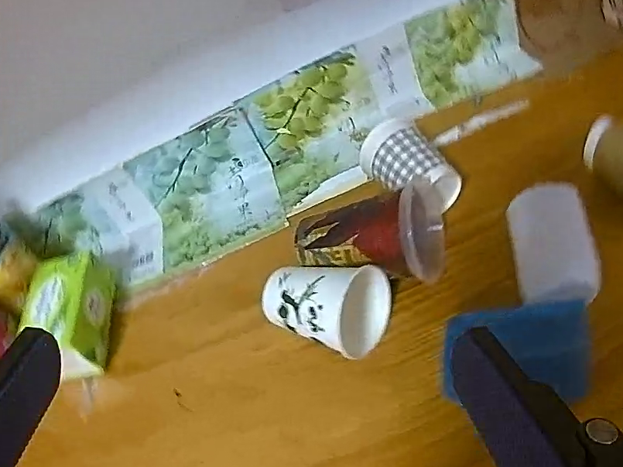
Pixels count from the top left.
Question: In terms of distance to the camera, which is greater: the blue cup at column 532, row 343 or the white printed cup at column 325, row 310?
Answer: white printed cup

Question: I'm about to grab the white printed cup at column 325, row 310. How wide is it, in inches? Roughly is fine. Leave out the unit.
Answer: 2

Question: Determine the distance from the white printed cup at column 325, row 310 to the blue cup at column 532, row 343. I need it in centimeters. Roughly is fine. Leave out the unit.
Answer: 15

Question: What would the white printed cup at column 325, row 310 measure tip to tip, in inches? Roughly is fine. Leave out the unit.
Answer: 4

